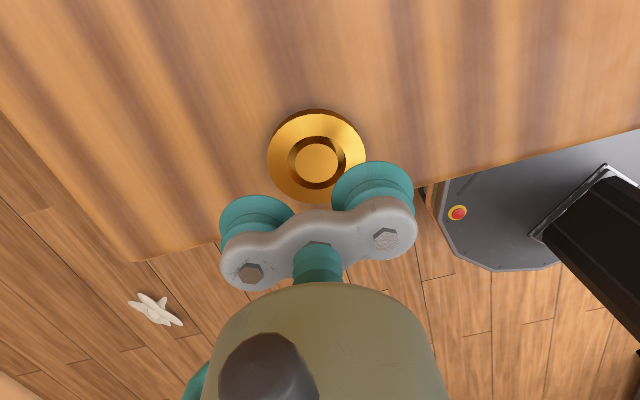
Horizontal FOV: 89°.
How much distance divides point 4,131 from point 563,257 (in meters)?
1.551

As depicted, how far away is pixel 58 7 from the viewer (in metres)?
0.160

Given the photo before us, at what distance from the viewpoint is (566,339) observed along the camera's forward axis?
5.268ft

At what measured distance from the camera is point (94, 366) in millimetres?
1563

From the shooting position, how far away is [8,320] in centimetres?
136.8

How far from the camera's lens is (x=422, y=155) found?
211mm

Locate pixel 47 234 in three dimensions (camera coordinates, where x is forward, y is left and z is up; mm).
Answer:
(1143, 949, -120)

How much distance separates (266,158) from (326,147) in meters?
0.041

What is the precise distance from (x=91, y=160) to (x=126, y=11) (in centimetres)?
9.2

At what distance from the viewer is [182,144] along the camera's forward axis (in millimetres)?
200

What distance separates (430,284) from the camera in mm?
1358

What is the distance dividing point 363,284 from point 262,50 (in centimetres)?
126.0

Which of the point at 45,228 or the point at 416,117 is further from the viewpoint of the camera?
the point at 45,228

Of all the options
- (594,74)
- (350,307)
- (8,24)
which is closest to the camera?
(350,307)

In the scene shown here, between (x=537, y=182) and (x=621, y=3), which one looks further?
(x=537, y=182)

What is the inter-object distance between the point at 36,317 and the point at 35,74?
166.7cm

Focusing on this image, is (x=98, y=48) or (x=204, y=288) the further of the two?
(x=204, y=288)

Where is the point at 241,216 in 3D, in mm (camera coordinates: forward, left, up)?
(124, 30, -6)

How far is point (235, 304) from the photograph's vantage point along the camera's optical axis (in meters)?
1.373

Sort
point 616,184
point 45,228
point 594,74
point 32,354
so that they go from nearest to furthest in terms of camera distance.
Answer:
point 594,74 → point 616,184 → point 45,228 → point 32,354

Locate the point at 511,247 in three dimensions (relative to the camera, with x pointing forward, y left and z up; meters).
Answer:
(0.923, -0.539, -0.134)

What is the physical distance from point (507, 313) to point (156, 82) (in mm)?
1701

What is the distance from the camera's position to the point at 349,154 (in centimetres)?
19.5
